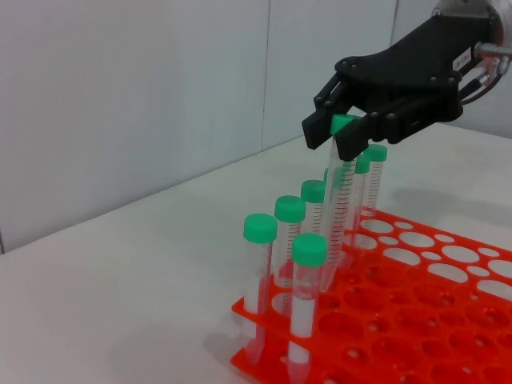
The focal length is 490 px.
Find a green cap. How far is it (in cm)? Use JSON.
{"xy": [310, 246], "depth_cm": 27.9}
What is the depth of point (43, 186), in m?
0.494
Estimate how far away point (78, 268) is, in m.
0.453
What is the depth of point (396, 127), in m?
0.300
